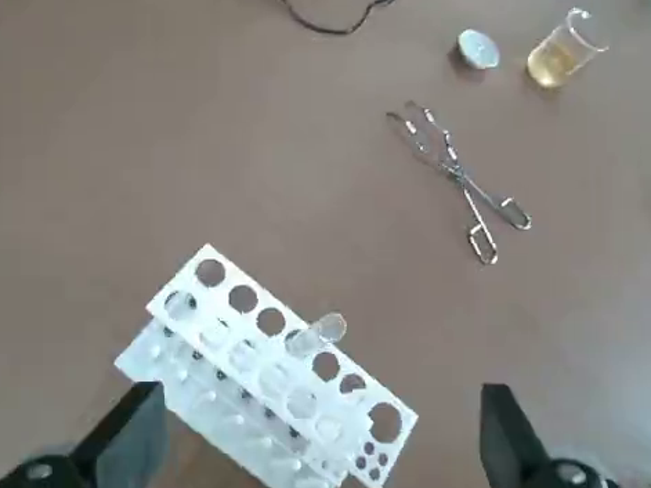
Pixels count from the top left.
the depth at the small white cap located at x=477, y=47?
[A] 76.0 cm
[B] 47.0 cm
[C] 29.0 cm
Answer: A
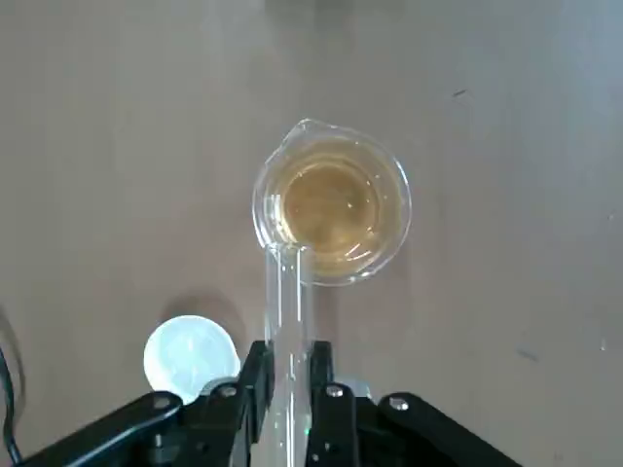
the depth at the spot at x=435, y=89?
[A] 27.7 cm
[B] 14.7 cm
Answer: A
